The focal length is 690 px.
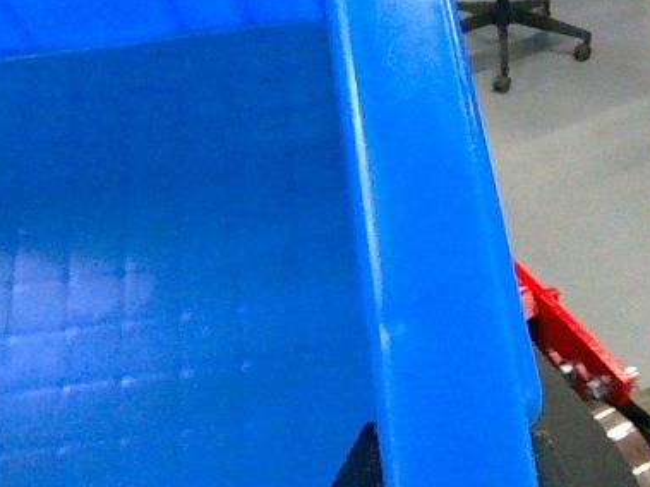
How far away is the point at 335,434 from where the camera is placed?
22.5cm

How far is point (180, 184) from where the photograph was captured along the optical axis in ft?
0.904

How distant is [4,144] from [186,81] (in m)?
0.079

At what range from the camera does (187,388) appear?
24.1 centimetres

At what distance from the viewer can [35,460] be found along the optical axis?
0.239 meters

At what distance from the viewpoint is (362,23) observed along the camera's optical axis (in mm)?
90

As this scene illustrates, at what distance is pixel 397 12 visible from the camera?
91 mm

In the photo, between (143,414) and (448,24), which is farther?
(143,414)

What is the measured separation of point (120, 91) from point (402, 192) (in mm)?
241

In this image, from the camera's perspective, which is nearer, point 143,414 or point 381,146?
point 381,146

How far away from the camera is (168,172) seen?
278mm

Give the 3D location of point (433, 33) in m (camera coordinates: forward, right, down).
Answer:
(0.089, 0.014, -0.027)

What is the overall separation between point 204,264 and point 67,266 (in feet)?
0.175

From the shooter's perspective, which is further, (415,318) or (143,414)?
(143,414)

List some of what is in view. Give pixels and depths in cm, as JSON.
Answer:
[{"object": "metal wheel", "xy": [649, 472], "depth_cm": 41.8}]

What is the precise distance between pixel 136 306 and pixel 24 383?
47 millimetres

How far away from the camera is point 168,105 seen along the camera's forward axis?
11.36 inches

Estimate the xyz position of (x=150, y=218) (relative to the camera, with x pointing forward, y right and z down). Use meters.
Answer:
(0.272, -0.067, -0.009)
